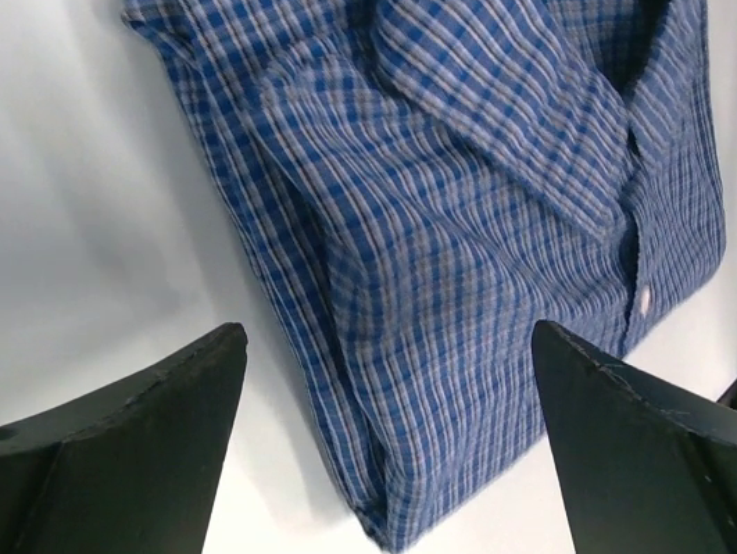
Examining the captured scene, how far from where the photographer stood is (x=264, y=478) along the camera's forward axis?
0.193 meters

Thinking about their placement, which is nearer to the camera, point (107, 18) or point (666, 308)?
point (107, 18)

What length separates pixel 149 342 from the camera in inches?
6.22

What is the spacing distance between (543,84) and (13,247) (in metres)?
0.152

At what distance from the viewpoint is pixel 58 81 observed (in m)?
0.131

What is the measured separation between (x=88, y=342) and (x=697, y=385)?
0.436 metres

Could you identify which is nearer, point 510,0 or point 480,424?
point 510,0

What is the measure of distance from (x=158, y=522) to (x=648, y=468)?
82 millimetres

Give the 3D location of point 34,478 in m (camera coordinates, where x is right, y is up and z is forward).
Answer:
(-0.038, -0.023, 0.064)

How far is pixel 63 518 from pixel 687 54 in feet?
0.853

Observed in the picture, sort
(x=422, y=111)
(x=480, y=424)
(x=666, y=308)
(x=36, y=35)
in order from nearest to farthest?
(x=36, y=35), (x=422, y=111), (x=480, y=424), (x=666, y=308)

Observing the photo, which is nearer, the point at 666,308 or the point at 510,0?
the point at 510,0

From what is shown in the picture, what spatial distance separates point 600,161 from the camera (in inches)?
7.35

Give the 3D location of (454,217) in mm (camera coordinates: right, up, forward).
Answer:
(26, 18, 160)

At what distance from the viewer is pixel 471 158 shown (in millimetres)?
163

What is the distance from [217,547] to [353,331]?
0.101 m

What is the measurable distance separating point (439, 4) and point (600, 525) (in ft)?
0.416

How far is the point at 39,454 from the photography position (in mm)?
65

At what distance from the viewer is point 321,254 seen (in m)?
0.151

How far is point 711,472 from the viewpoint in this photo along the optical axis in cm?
6.4

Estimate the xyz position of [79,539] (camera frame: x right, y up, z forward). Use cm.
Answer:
(-3.8, -3.5, 7.3)

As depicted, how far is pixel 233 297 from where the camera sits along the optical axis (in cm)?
17.0

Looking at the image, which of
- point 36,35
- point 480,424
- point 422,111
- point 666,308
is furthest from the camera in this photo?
point 666,308
